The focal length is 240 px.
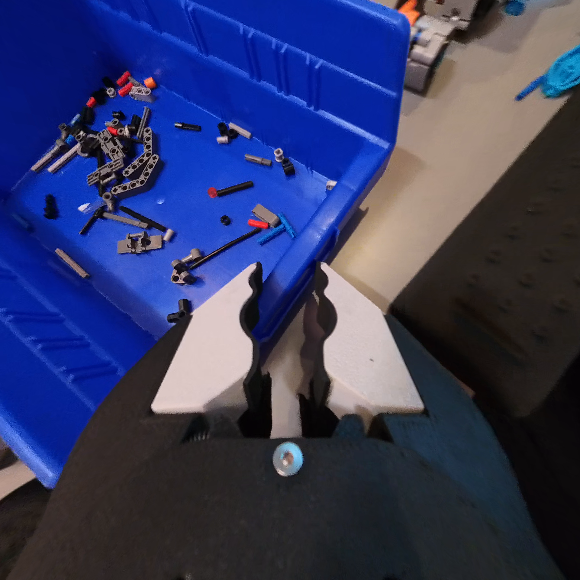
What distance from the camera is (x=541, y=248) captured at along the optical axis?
0.15 metres

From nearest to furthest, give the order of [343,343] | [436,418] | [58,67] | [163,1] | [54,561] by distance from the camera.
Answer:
1. [54,561]
2. [436,418]
3. [343,343]
4. [163,1]
5. [58,67]

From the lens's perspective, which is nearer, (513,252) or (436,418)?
(436,418)

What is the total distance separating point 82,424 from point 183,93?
0.26 meters

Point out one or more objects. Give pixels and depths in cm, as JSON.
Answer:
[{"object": "blue bin", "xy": [345, 103], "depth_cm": 14.1}]

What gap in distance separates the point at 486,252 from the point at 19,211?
38.0cm

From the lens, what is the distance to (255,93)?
17.0 centimetres

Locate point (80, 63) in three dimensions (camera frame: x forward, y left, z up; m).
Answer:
(0.214, 0.185, 0.199)

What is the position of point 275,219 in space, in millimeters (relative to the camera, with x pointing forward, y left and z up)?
(187, 11, 54)

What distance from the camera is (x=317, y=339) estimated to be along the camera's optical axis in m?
0.18

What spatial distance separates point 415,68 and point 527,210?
13.4cm

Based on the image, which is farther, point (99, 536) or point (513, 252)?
point (513, 252)

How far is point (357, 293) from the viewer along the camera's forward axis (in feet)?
0.34

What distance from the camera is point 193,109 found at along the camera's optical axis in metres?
0.22

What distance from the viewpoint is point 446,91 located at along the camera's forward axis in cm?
20.8

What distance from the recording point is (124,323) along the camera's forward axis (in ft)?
0.58

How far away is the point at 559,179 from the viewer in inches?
6.41

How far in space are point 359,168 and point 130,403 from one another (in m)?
0.15
